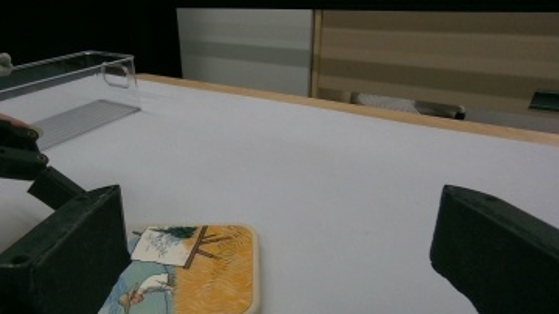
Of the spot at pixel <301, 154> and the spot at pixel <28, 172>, the spot at pixel <28, 172> is higher.
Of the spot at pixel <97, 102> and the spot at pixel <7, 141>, the spot at pixel <7, 141> is higher.
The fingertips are 9.4 cm off the work surface.
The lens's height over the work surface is 15.8 cm.
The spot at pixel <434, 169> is 0.0 cm above the work surface.
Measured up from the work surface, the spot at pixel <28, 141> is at 6.9 cm.
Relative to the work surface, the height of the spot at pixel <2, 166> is 6.4 cm.
